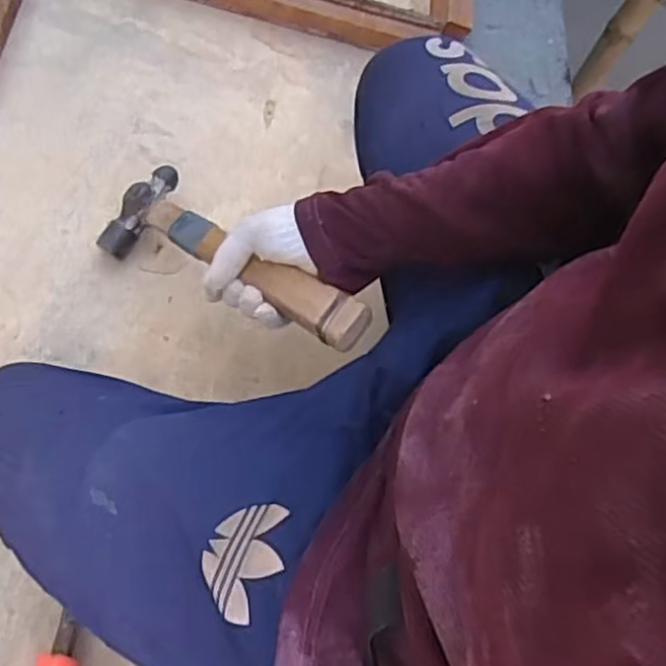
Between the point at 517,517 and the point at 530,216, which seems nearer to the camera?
the point at 517,517

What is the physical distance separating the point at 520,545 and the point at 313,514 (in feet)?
0.685

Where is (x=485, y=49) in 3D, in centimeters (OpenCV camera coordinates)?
(20.6, -39.1, 94.3)

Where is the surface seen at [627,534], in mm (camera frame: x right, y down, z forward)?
(74, 51, 199)

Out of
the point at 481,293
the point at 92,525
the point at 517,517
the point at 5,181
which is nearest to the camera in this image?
the point at 517,517

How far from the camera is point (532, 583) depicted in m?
0.227

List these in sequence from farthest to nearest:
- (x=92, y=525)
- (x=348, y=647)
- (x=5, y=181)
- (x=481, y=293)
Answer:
(x=5, y=181), (x=481, y=293), (x=92, y=525), (x=348, y=647)

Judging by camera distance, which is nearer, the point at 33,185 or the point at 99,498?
the point at 99,498

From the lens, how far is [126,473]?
446 mm

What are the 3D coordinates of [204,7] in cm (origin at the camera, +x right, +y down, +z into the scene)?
(-15.9, -40.6, 79.7)

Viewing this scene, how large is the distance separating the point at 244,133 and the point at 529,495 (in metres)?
0.626

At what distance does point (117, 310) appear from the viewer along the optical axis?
66.1 centimetres

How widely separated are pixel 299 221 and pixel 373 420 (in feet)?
0.559

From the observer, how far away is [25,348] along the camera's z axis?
24.14 inches

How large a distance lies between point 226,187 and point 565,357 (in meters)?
0.539

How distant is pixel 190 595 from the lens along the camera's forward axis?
1.347 ft

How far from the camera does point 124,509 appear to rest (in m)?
0.434

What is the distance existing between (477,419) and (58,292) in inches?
18.52

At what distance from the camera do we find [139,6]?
759 mm

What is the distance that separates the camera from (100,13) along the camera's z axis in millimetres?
744

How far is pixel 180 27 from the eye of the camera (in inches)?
30.68

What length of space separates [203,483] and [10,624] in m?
0.253

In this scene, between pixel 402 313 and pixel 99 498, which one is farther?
pixel 402 313
